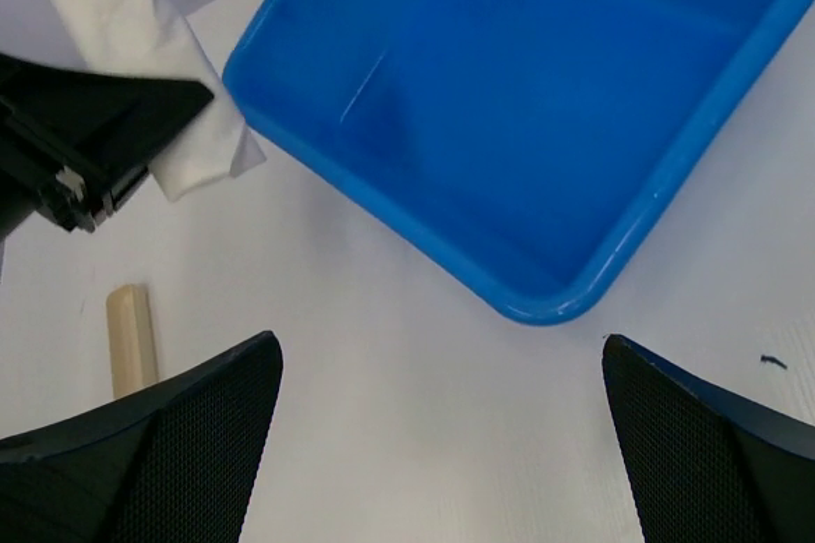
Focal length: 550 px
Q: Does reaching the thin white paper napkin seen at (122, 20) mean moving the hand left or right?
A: left
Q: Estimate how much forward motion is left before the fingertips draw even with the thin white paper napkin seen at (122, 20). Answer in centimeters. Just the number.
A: 20.6
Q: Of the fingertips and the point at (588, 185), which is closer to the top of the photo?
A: the point at (588, 185)
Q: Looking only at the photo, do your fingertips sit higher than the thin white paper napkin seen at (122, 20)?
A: no
